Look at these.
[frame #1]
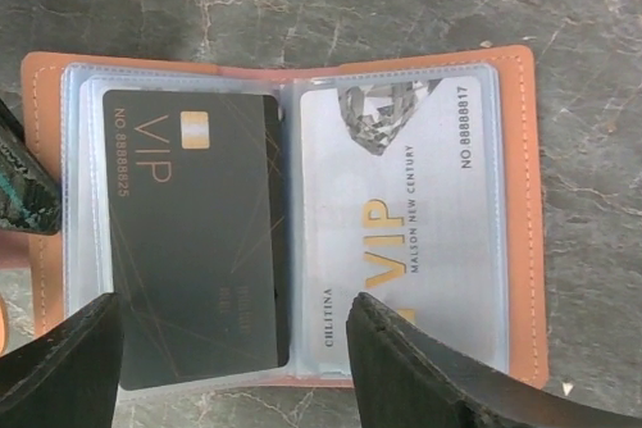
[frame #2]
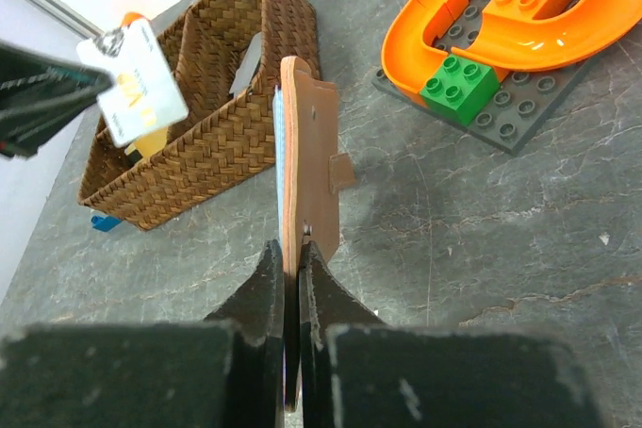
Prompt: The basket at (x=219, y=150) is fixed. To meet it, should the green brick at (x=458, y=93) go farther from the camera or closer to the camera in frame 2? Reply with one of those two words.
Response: Farther

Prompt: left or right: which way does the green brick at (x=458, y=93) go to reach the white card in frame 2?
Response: Left

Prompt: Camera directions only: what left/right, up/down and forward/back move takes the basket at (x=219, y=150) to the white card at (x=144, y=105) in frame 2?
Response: 1.6 inches left, 1.0 inches up, 2.2 inches back

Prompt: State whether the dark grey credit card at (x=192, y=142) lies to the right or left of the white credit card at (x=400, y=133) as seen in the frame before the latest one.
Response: Left

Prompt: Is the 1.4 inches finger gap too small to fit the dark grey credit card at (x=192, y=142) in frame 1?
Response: Yes

